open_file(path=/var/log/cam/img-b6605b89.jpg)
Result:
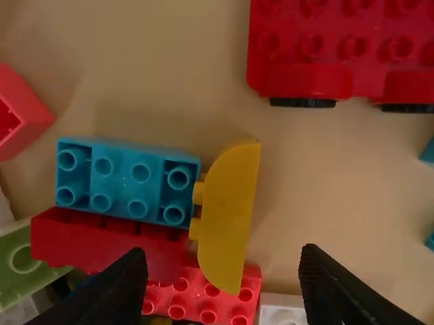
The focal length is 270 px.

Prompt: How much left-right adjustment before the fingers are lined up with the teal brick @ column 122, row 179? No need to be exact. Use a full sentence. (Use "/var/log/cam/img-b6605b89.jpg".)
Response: I need to move sideways to line up with the teal brick @ column 122, row 179, and the move is 2 in to the left.

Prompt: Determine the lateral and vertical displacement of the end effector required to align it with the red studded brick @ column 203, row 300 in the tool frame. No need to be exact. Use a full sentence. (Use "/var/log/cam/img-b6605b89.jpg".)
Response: For a straight-on approach to the red studded brick @ column 203, row 300, shift the end effector 0 in to the left and 2 in down.

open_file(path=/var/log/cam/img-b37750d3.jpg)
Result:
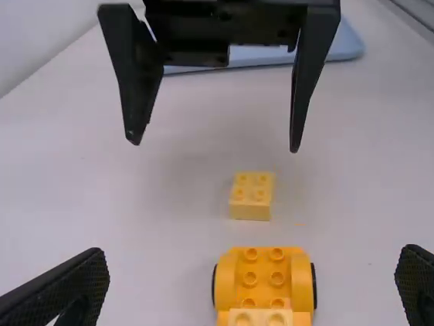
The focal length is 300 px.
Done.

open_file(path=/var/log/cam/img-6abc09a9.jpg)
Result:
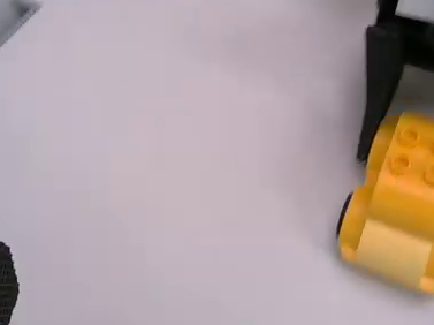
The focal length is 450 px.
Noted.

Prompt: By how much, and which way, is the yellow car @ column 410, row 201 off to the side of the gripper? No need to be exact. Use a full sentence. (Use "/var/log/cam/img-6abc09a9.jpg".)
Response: The side-to-side move that centers the gripper on the yellow car @ column 410, row 201 is 3 in to the right.

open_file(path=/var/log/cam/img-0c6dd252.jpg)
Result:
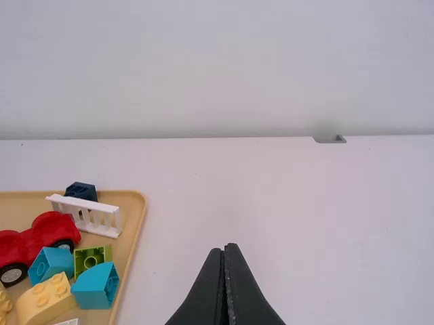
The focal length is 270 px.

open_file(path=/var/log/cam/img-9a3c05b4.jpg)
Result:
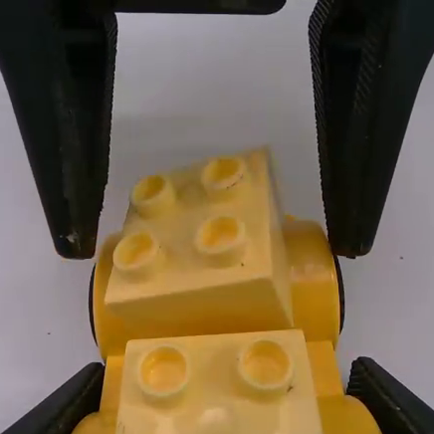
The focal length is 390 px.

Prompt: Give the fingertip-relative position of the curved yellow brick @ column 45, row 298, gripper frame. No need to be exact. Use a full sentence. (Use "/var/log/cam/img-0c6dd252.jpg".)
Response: The fingertips will meet the curved yellow brick @ column 45, row 298 after a gripper-frame move of 7 in to the left, 6 in down and 4 in forward.

